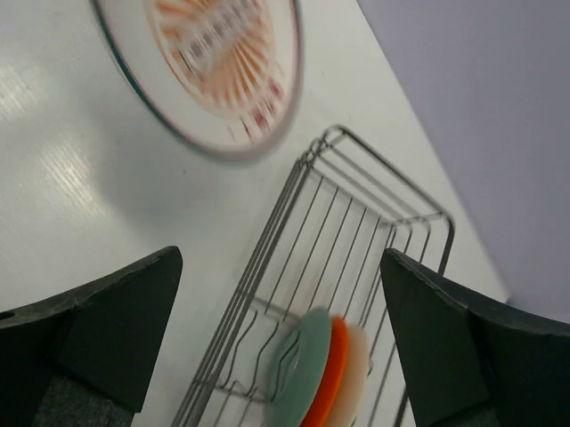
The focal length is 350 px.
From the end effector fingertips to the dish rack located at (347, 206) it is 40 cm.
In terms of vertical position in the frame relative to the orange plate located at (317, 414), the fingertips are further up.
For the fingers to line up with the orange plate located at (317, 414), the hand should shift 3 cm right.
